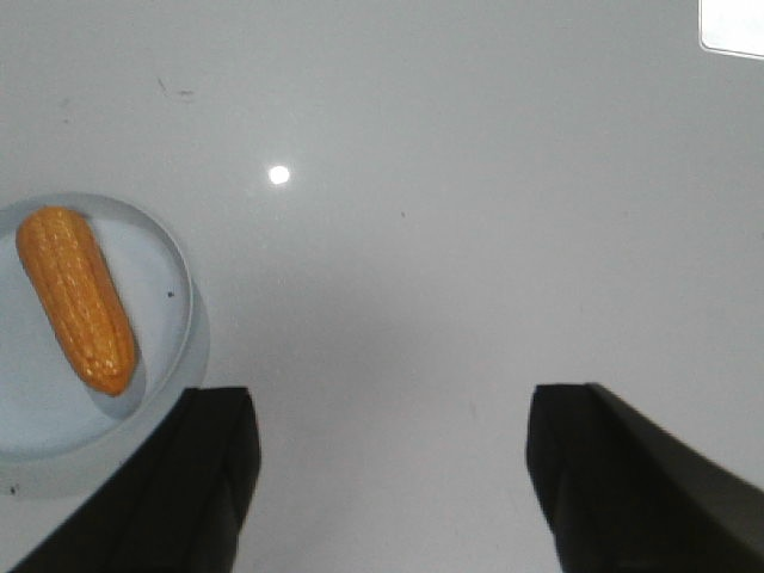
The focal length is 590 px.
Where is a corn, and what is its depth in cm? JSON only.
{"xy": [60, 253], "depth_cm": 36.7}
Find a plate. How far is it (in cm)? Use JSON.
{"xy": [67, 435], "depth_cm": 37.0}
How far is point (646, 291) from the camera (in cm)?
41.2
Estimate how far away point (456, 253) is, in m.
0.420
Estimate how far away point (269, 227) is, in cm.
42.5
